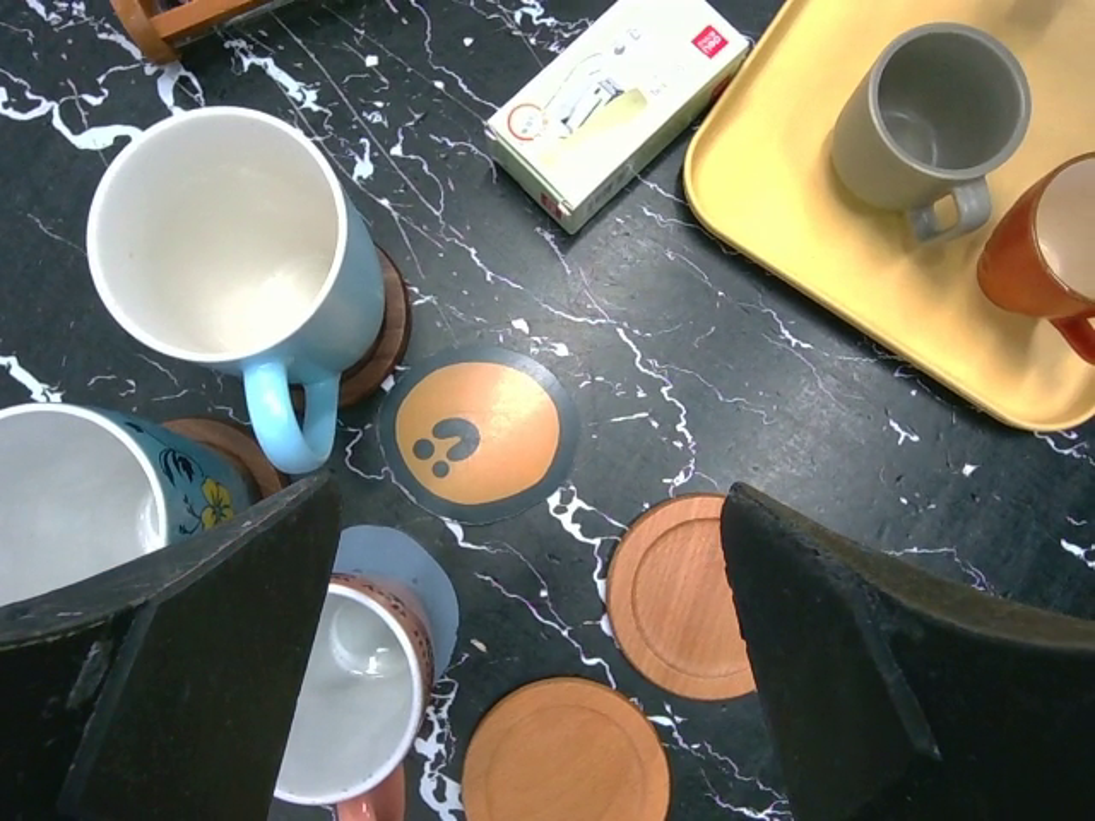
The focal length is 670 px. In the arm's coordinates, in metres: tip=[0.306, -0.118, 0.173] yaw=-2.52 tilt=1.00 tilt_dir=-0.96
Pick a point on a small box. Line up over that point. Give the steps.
Small box: pixel (652, 64)
Going straight down, the gripper lands at: (525, 501)
Error right in the picture ≈ 0.054 m
Error up in the picture ≈ 0.189 m
Picture right, in the arm's axes = (cos(yaw), sin(yaw)) = (cos(-2.52), sin(-2.52)) = (-0.813, -0.582)
Picture up, in the arm's axes = (-sin(yaw), cos(yaw)) = (0.582, -0.813)
Move = error right × picture right + error up × picture up = 0.054 × (-0.813, -0.582) + 0.189 × (0.582, -0.813) = (0.066, -0.185) m
Goal = tip + move = (0.306, -0.118) + (0.066, -0.185) = (0.372, -0.303) m
Length of the move = √(0.066² + (-0.185)²) = 0.196 m
Lined up already (within 0.02 m)? 0.196 ≥ 0.02, so no
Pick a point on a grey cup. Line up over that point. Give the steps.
Grey cup: pixel (936, 115)
Going straight down, the gripper lands at: (525, 501)
Error right in the picture ≈ 0.187 m
Error up in the picture ≈ 0.176 m
Picture right, in the arm's axes = (cos(yaw), sin(yaw)) = (cos(-2.52), sin(-2.52)) = (-0.813, -0.582)
Picture up, in the arm's axes = (-sin(yaw), cos(yaw)) = (0.582, -0.813)
Move = error right × picture right + error up × picture up = 0.187 × (-0.813, -0.582) + 0.176 × (0.582, -0.813) = (-0.050, -0.252) m
Goal = tip + move = (0.306, -0.118) + (-0.050, -0.252) = (0.256, -0.370) m
Length of the move = √((-0.050)² + (-0.252)²) = 0.257 m
Lined up already (within 0.02 m)? 0.257 ≥ 0.02, so no
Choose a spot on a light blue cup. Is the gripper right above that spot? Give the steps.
Light blue cup: pixel (233, 260)
Going straight down, the gripper lands at: (525, 501)
Error right in the picture ≈ -0.121 m
Error up in the picture ≈ 0.096 m
Picture right, in the arm's axes = (cos(yaw), sin(yaw)) = (cos(-2.52), sin(-2.52)) = (-0.813, -0.582)
Picture up, in the arm's axes = (-sin(yaw), cos(yaw)) = (0.582, -0.813)
Move = error right × picture right + error up × picture up = -0.121 × (-0.813, -0.582) + 0.096 × (0.582, -0.813) = (0.154, -0.008) m
Goal = tip + move = (0.306, -0.118) + (0.154, -0.008) = (0.460, -0.126) m
Length of the move = √(0.154² + (-0.008)²) = 0.154 m
Lined up (within 0.02 m)? 0.154 ≥ 0.02, so no
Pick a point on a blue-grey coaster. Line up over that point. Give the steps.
Blue-grey coaster: pixel (370, 551)
Going straight down, the gripper lands at: (525, 501)
Error right in the picture ≈ -0.070 m
Error up in the picture ≈ -0.024 m
Picture right, in the arm's axes = (cos(yaw), sin(yaw)) = (cos(-2.52), sin(-2.52)) = (-0.813, -0.582)
Picture up, in the arm's axes = (-sin(yaw), cos(yaw)) = (0.582, -0.813)
Move = error right × picture right + error up × picture up = -0.070 × (-0.813, -0.582) + (-0.024) × (0.582, -0.813) = (0.043, 0.060) m
Goal = tip + move = (0.306, -0.118) + (0.043, 0.060) = (0.349, -0.058) m
Length of the move = √(0.043² + 0.060²) = 0.074 m
Lined up already (within 0.02 m)? 0.074 ≥ 0.02, so no
